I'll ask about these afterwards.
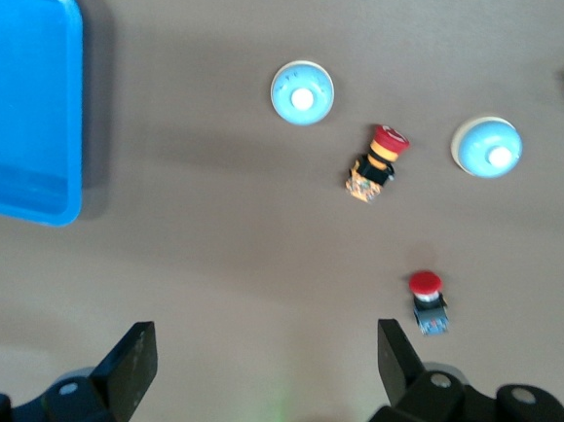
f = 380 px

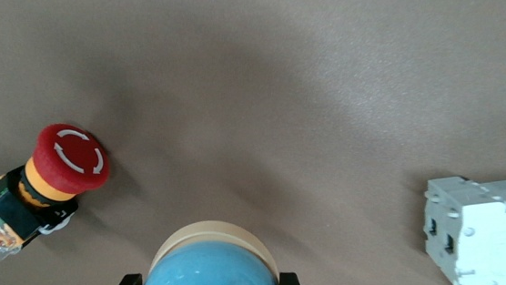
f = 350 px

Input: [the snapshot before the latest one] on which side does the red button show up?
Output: right
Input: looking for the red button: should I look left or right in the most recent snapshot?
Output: left
